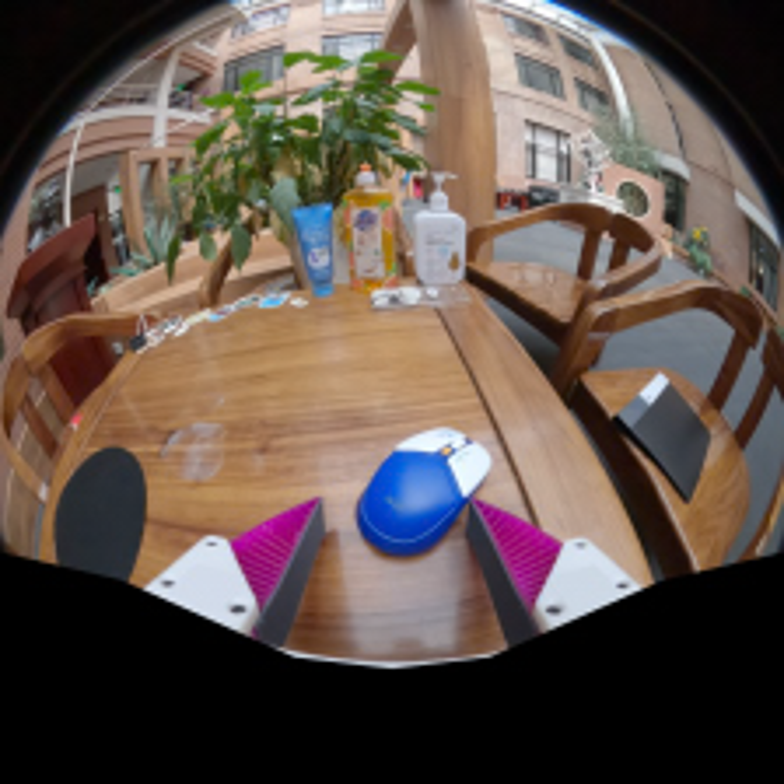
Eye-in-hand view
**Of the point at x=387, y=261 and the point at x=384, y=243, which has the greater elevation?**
The point at x=384, y=243

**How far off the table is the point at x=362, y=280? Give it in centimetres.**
About 2.1cm

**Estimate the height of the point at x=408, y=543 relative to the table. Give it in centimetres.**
About 1.9cm

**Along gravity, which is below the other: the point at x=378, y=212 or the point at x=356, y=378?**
The point at x=356, y=378

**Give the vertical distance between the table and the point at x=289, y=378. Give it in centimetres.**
About 0.0cm

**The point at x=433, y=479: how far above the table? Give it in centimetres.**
About 3.7cm

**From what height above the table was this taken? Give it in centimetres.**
About 19.6cm

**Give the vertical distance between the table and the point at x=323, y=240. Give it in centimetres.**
About 9.6cm

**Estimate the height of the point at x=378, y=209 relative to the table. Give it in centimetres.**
About 14.0cm

